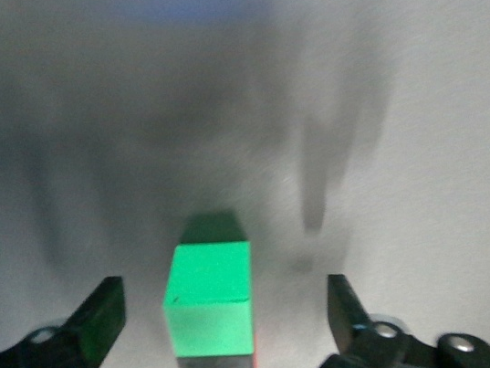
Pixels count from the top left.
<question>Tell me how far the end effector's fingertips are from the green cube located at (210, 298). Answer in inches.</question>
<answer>~1.1 in</answer>
